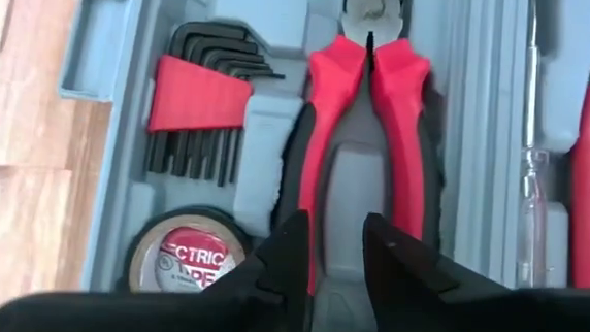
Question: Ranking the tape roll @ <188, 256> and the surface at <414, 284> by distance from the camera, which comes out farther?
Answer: That would be the tape roll @ <188, 256>.

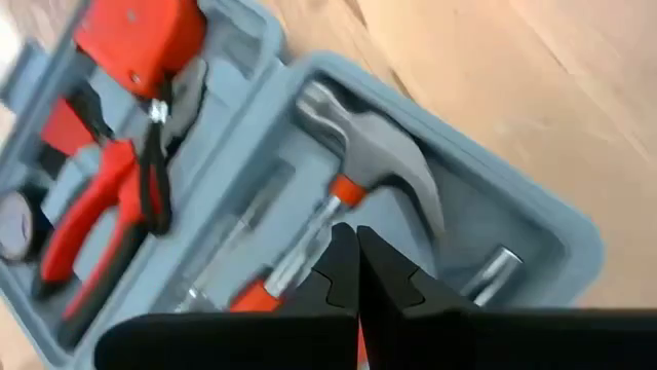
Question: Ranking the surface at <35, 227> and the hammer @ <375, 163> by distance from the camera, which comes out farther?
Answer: That would be the surface at <35, 227>.

